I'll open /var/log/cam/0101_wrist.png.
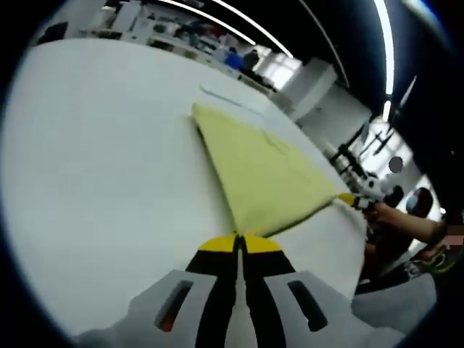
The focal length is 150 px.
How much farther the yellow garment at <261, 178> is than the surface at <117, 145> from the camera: 8.9 centimetres.
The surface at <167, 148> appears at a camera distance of 15.7 centimetres.
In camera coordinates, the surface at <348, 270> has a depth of 18.3 centimetres.
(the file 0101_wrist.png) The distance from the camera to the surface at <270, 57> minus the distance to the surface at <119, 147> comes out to 449.8 centimetres.
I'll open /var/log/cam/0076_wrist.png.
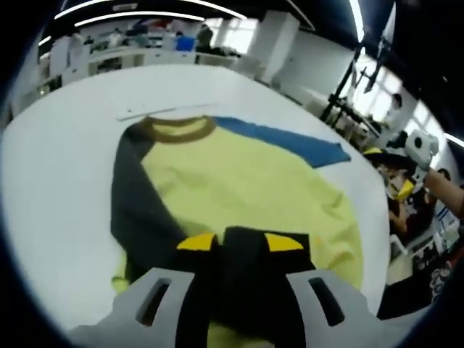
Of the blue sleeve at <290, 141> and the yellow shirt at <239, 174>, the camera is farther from the blue sleeve.
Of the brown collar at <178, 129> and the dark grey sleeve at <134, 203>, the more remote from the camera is the brown collar.
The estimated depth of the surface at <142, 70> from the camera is 49.5 centimetres.
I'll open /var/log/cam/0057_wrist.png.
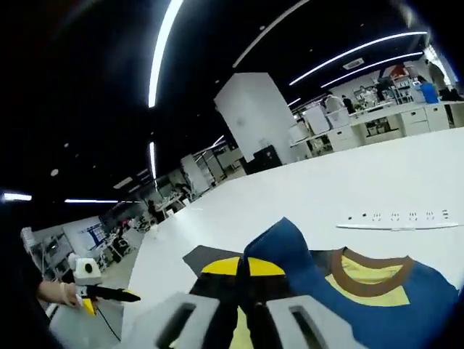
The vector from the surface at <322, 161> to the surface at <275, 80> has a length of 391.0 centimetres.
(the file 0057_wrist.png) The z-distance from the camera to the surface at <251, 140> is 288.1 centimetres.
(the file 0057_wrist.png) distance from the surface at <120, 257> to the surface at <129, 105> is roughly 477.7 centimetres
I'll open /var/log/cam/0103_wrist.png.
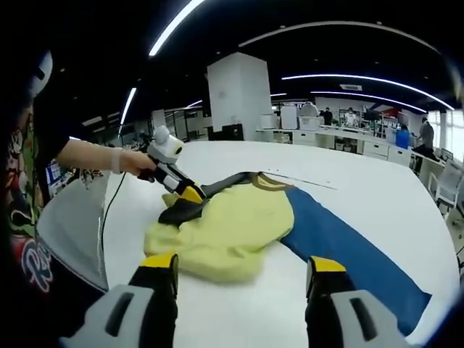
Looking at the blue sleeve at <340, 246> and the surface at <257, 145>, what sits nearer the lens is the blue sleeve at <340, 246>.
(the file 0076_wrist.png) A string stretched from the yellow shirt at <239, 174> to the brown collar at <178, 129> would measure 12.7 centimetres.
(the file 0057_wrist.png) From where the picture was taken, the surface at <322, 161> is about 72.3 centimetres away.
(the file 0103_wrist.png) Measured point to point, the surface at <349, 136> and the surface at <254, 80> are 220.4 centimetres apart.
